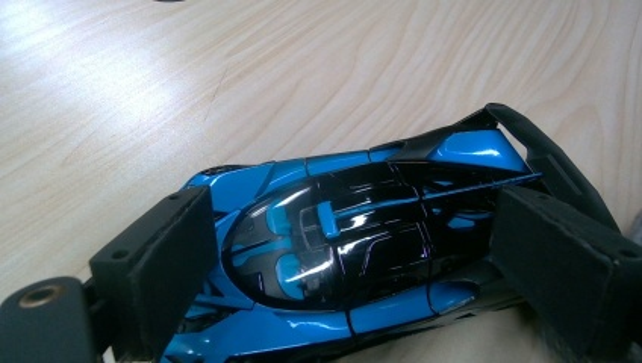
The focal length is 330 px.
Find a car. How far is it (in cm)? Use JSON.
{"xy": [353, 266], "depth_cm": 9.0}
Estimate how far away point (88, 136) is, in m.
0.152
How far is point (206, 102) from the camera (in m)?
0.168
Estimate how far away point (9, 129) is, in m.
0.152
